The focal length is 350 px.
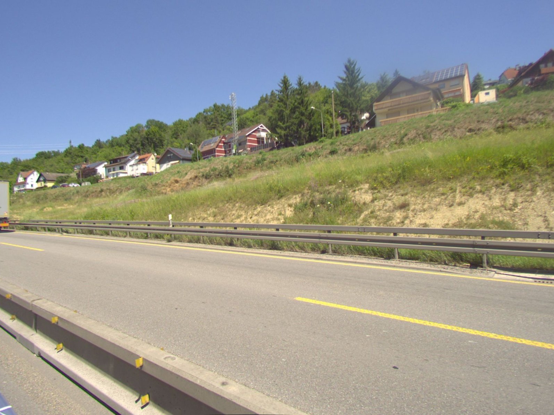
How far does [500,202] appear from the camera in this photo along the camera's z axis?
1261cm

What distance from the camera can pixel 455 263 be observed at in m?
8.68

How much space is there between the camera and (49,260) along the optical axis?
10.2 m

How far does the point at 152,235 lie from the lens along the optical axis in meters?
16.7

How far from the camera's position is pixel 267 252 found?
1101 centimetres

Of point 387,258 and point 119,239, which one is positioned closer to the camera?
point 387,258

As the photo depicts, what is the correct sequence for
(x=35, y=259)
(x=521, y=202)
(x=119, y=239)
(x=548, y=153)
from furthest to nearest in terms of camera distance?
1. (x=119, y=239)
2. (x=548, y=153)
3. (x=521, y=202)
4. (x=35, y=259)

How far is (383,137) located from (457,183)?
78.6 ft

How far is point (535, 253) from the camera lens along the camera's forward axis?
7.61 meters

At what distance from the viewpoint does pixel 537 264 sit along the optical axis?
810 cm

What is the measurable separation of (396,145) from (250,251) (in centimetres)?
2719

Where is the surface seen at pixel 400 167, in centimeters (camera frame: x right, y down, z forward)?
(560, -176, 1617)

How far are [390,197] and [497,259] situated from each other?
6750mm

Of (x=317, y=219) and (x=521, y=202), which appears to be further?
(x=317, y=219)

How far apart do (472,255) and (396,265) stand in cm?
182

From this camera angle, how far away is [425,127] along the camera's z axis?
34.3 m

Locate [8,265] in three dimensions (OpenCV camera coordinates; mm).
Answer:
(-7602, 1609, 9219)

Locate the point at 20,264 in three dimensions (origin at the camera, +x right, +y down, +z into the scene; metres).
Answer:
(-7.46, 1.61, 9.53)

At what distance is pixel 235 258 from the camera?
34.1 ft

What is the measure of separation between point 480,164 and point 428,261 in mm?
7726

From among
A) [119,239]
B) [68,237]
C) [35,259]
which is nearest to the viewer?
[35,259]

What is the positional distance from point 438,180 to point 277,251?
26.0 feet

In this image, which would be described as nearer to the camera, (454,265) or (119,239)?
(454,265)
